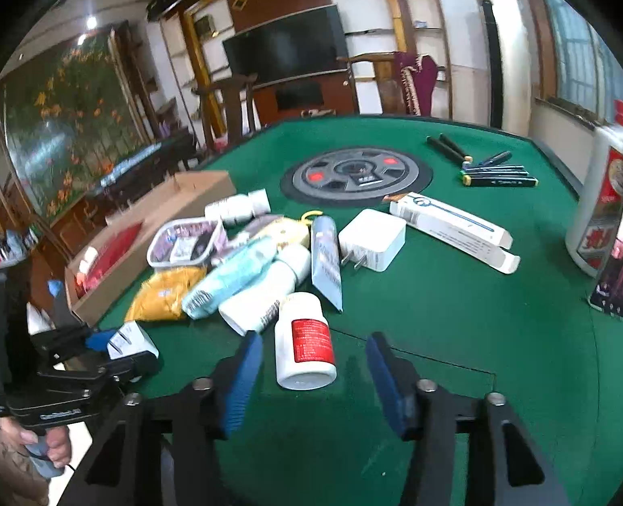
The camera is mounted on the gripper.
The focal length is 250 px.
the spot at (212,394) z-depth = 6.9 cm
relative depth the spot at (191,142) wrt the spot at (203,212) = 139.0 cm
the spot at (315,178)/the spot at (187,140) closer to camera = the spot at (315,178)
